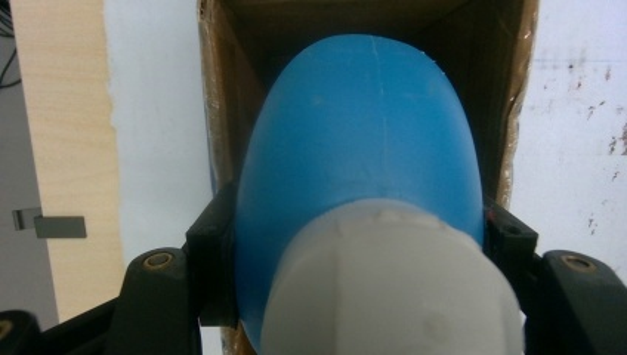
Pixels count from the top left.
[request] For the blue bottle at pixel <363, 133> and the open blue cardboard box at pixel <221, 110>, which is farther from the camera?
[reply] the open blue cardboard box
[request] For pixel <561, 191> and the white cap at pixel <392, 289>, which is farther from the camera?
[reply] pixel <561, 191>
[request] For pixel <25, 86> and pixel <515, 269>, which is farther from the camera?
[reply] pixel <25, 86>
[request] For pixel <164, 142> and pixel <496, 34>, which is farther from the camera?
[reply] pixel <164, 142>
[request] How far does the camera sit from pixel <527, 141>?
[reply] 27.1 cm
